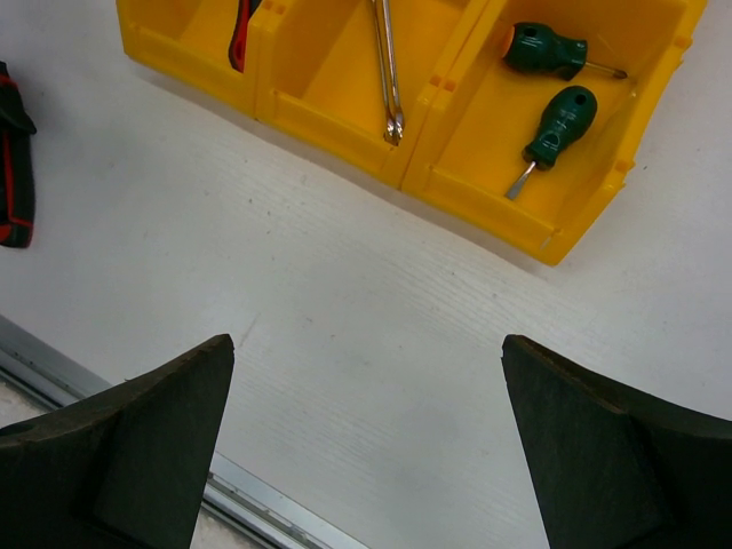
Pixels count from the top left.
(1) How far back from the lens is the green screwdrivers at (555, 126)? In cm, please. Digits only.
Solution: 31.4
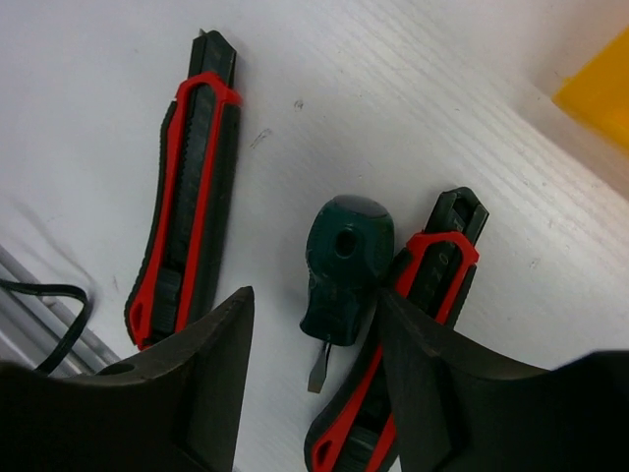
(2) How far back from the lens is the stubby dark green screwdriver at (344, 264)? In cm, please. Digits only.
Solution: 13.9
